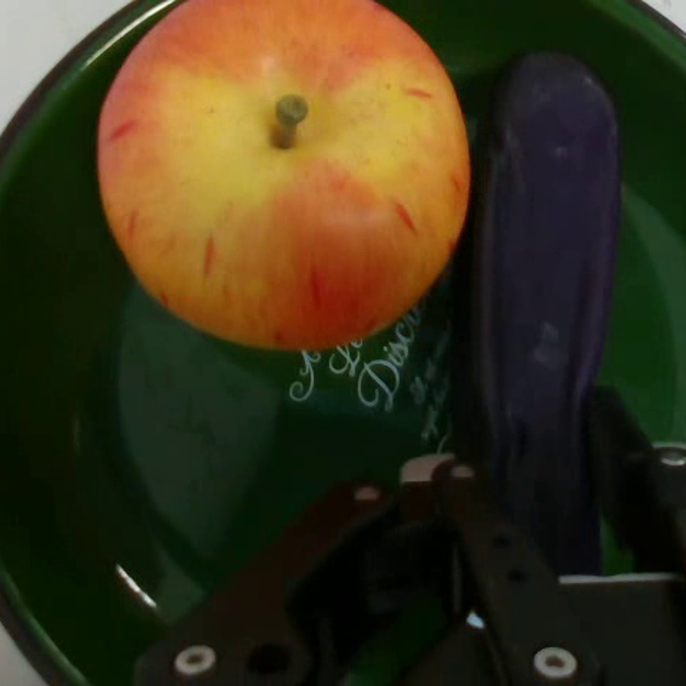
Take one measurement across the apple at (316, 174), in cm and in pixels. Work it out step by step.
Physical size ≈ 7.8 cm
Opposite edges: (98, 174), (469, 174)
Apparent size = 469 - 98 = 371 px
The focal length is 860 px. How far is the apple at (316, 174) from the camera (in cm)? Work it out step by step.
Distance from the camera = focal length * physical size / apparent size = 860 * 7.8 / 371 = 18.1 cm
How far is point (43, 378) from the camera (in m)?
0.229
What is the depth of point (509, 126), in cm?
20.4
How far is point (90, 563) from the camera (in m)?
0.222
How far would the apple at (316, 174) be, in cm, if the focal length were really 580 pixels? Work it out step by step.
Distance from the camera = focal length * physical size / apparent size = 580 * 7.8 / 371 = 12.2 cm
